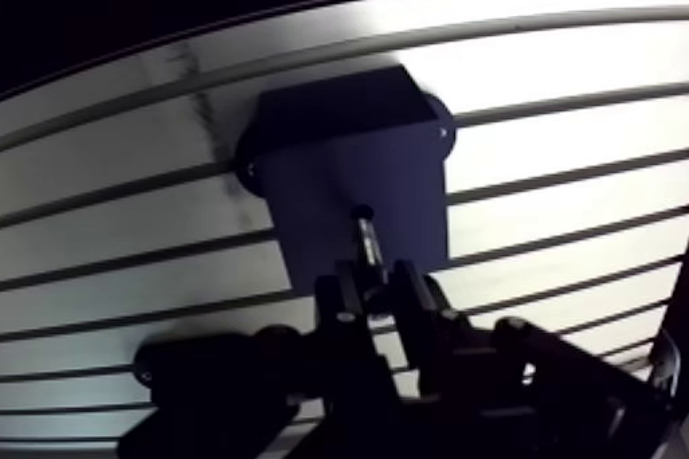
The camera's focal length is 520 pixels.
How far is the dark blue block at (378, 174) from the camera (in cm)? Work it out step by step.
Real span ≈ 7.6 cm
Edges: (261, 197), (444, 162)
Apparent span = √((444 − 261)² + (197 − 162)²) = 186 px
Depth = focal length × real span / apparent span = 520 × 7.6 / 186 = 21.2 cm
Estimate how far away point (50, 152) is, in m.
0.27
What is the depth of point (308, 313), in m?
0.34
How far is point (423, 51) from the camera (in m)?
0.24
